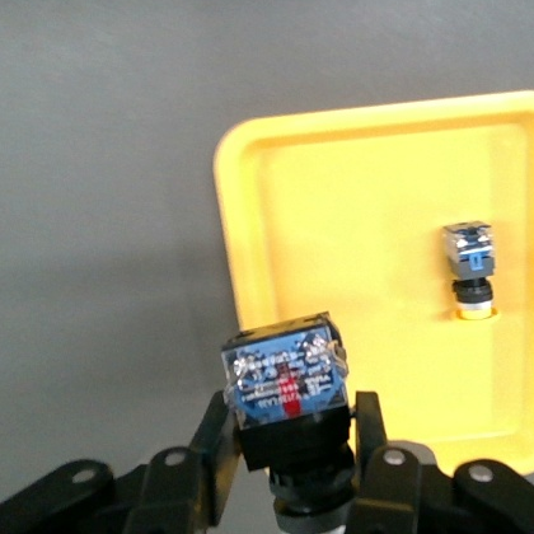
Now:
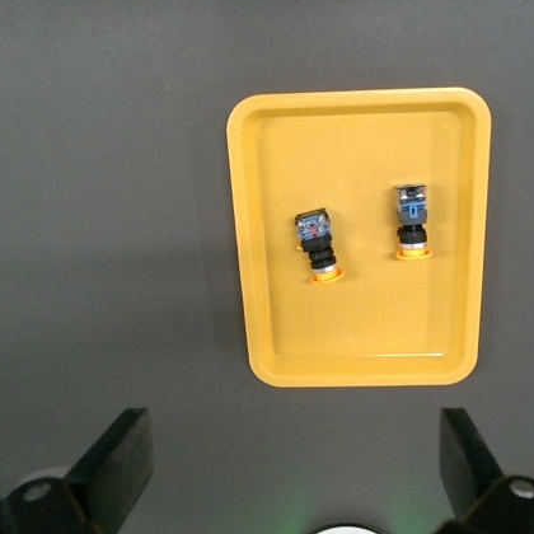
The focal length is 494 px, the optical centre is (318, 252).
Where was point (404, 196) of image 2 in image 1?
[463, 241]
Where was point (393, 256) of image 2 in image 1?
[446, 316]
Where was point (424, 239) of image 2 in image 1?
[490, 296]
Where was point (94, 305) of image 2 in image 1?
[57, 406]
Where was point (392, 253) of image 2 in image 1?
[444, 312]
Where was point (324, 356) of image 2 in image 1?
hidden
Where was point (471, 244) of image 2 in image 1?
out of view
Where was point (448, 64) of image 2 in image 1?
[508, 60]
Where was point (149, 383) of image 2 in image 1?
hidden
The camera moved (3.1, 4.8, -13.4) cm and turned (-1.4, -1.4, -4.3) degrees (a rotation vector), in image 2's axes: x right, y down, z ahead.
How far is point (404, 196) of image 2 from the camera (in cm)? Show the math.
In image 1: (463, 241)
Lens distortion: small
Corrected for the turn = (463, 241) rotated by (1.4, 1.4, 4.3) degrees = (477, 240)
Disparity in x = 477 - 404 = 73 px
Pixels from centre = 477 - 318 = 159 px
Depth = (focal length · move right - pixels from centre · move ahead) / disparity = (494 · 3.1 - 159 · (-13.4)) / 73 = (1531.4 - (-2130.6)) / 73 = 3662 / 73 = 50.2 cm
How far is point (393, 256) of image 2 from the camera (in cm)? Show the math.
In image 1: (446, 316)
Lens distortion: small
Corrected for the turn = (446, 316) rotated by (1.4, 1.4, 4.3) degrees = (454, 314)
Disparity in x = 454 - 393 = 61 px
Pixels from centre = 454 - 318 = 136 px
Depth = (focal length · move right - pixels from centre · move ahead) / disparity = (494 · 3.1 - 136 · (-13.4)) / 61 = (1531.4 - (-1822.4)) / 61 = 3353.8 / 61 = 55.0 cm
